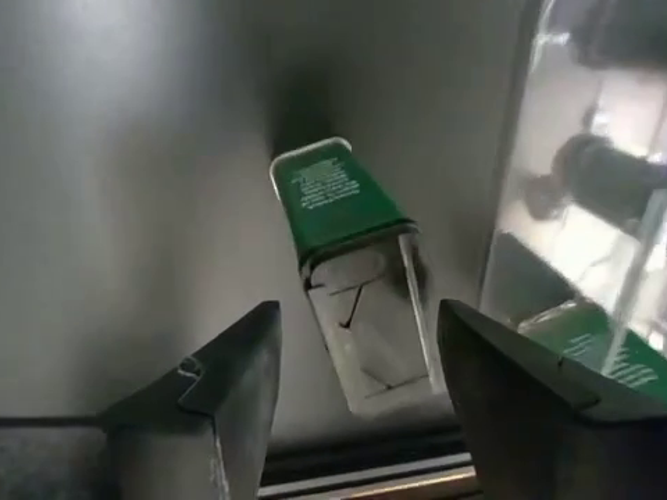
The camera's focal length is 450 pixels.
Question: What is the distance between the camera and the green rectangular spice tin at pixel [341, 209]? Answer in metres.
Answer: 0.120

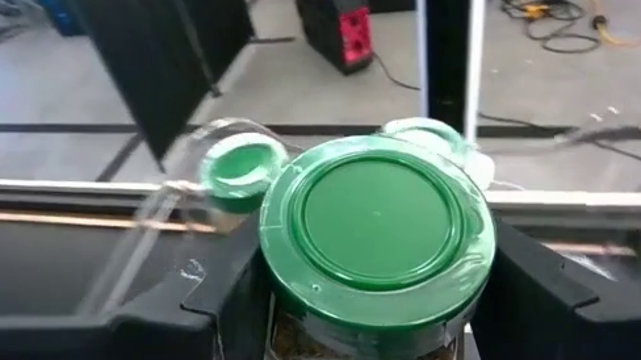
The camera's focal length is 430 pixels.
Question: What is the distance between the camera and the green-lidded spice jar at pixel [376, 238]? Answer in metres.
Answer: 0.082

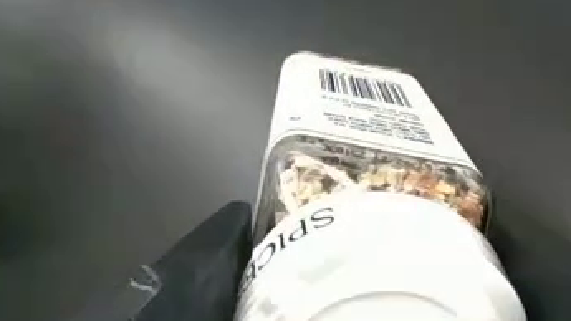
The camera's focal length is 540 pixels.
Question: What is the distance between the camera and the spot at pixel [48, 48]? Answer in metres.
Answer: 0.386

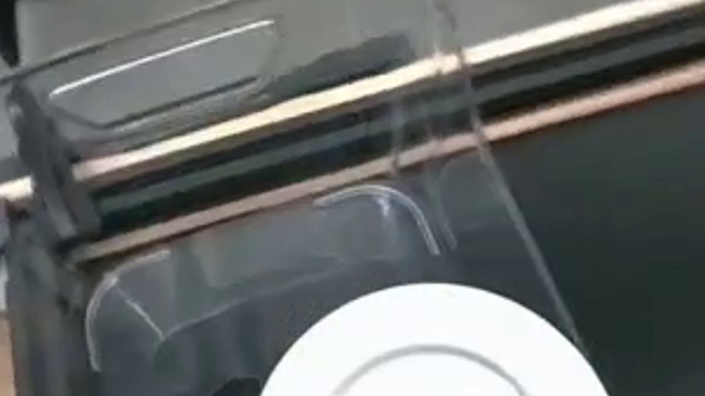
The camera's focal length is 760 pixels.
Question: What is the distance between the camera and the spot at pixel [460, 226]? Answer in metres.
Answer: 0.310

